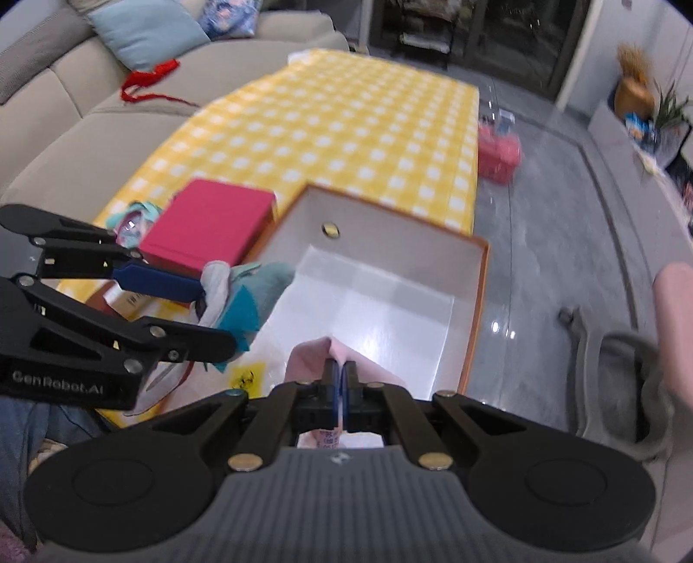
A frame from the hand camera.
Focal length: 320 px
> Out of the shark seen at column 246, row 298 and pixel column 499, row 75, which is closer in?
shark seen at column 246, row 298
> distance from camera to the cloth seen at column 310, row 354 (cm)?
14.8
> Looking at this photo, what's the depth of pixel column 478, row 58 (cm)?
203.7
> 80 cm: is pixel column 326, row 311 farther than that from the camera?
no
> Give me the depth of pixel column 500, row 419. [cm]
7.0
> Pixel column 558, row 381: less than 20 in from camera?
no
